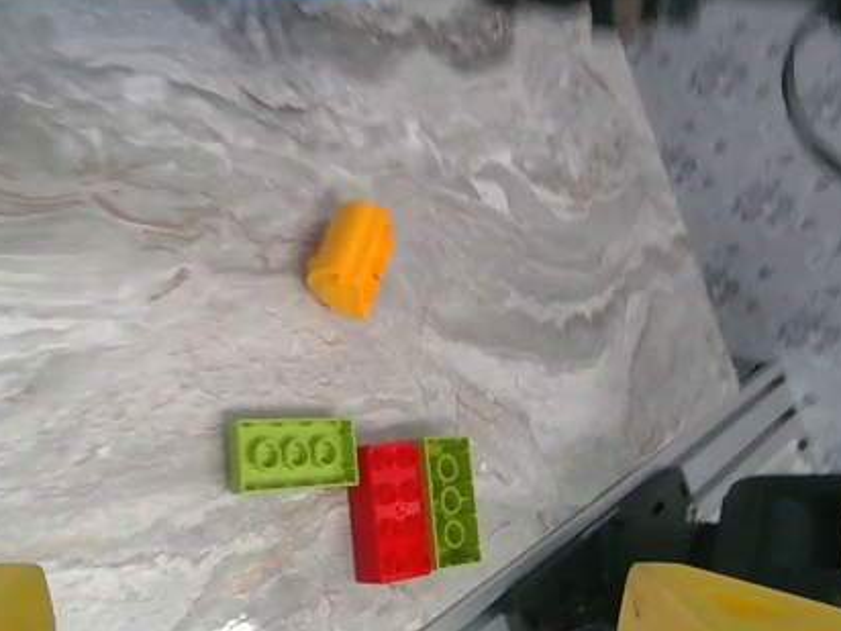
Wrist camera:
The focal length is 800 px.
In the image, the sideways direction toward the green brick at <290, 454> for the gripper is left.
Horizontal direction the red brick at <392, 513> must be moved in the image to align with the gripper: left.
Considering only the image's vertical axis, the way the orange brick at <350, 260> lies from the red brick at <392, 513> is up.
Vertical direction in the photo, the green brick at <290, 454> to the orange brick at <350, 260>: up.
